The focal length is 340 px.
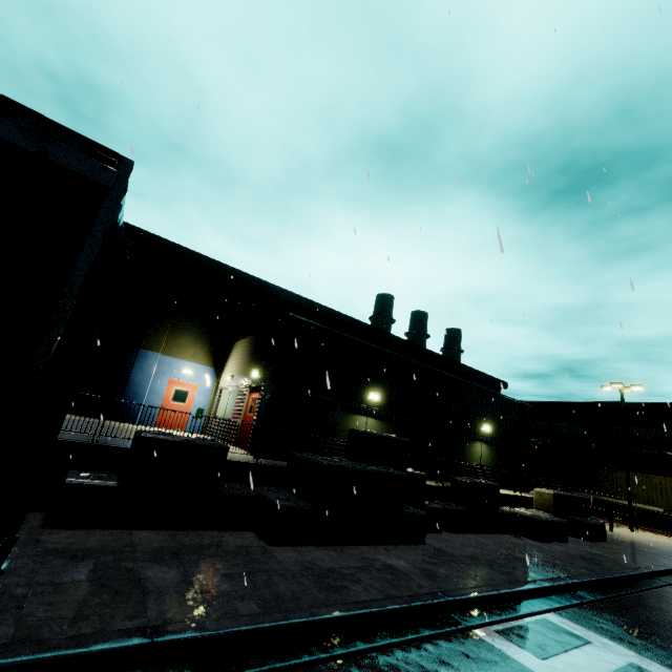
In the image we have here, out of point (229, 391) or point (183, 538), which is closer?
point (183, 538)

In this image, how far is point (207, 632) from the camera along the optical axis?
155 inches

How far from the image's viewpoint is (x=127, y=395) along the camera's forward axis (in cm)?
1588

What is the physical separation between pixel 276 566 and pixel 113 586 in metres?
2.69

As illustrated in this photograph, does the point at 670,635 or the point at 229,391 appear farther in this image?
the point at 229,391

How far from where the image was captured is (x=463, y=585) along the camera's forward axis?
7.05m

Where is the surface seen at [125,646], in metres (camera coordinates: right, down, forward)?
(-2.19, 3.23, 3.50)

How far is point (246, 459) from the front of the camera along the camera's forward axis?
9875 millimetres

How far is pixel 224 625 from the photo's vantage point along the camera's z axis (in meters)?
4.15

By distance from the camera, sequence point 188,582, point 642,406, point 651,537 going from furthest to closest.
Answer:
point 642,406 > point 651,537 > point 188,582

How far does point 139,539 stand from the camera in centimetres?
635

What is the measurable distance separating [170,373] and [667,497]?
37.0m

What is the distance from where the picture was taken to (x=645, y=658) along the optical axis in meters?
5.90

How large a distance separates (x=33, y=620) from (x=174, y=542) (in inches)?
118

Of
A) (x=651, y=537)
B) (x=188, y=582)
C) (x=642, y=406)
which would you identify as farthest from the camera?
(x=642, y=406)

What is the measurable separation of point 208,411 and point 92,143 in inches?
689

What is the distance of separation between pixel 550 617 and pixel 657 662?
1593 millimetres

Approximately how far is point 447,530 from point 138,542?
10.0m

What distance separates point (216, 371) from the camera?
1853 centimetres

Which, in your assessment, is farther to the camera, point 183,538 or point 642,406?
point 642,406

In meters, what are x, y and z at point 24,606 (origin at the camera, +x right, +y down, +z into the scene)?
(-3.57, 3.10, 3.86)

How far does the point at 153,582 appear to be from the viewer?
4.90m

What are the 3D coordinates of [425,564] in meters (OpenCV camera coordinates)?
(2.12, 5.40, 7.95)
